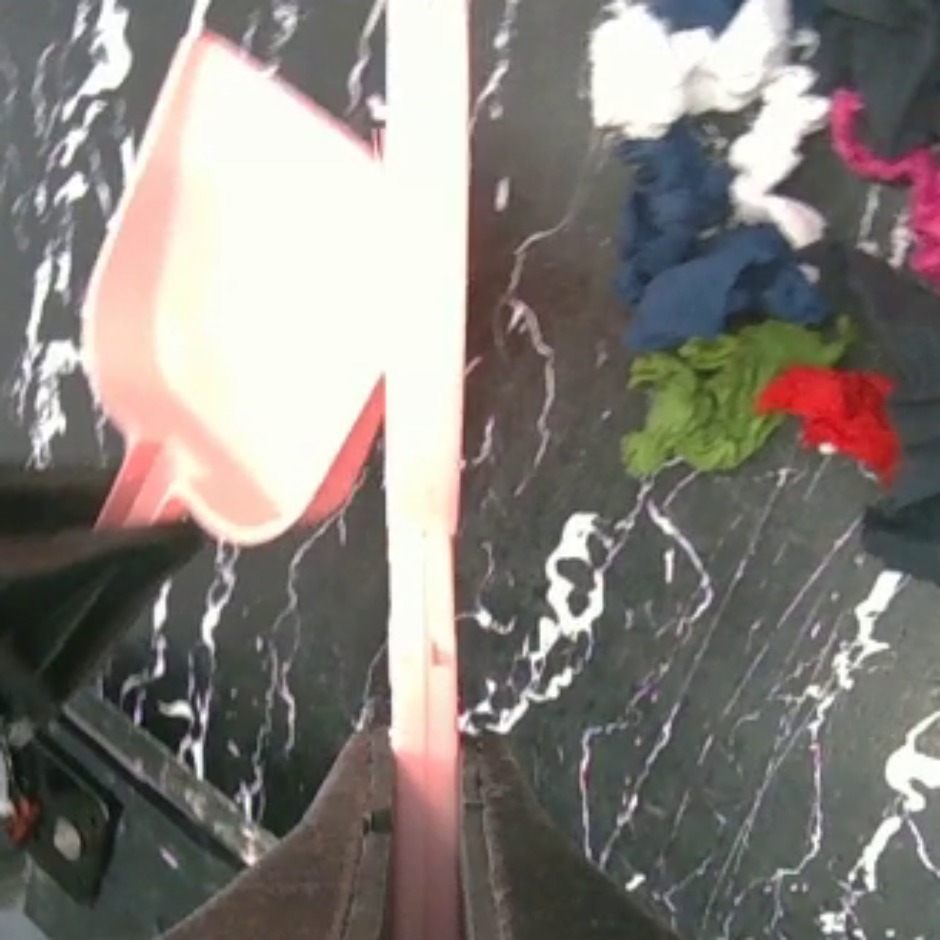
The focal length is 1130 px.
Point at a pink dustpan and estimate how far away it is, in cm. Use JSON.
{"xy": [235, 327], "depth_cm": 40.9}
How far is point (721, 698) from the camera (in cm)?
36.8
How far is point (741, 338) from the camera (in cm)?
33.4
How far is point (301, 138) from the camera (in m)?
0.374
